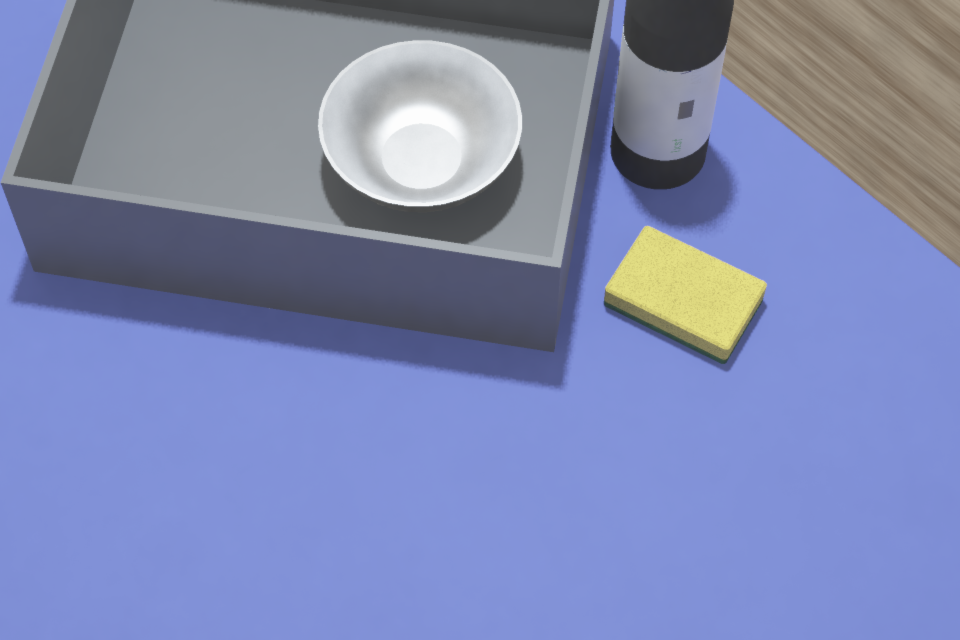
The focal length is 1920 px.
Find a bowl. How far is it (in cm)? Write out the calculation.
Location: (420, 125)
Edges: (318, 126), (521, 126)
Apparent size = 521 - 318 = 203 px
True size ~ 15.5 cm
Depth = focal length * true size / apparent size = 1920 * 15.5 / 203 = 146.6 cm
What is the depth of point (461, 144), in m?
1.51
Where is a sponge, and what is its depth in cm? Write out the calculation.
Location: (684, 294)
Edges: (621, 262), (747, 324)
Apparent size = sqrt((747 - 621)**2 + (324 - 262)**2) = 140 px
True size ~ 10.5 cm
Depth = focal length * true size / apparent size = 1920 * 10.5 / 140 = 144.0 cm
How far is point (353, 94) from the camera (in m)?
1.51
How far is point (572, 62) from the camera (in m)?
1.56
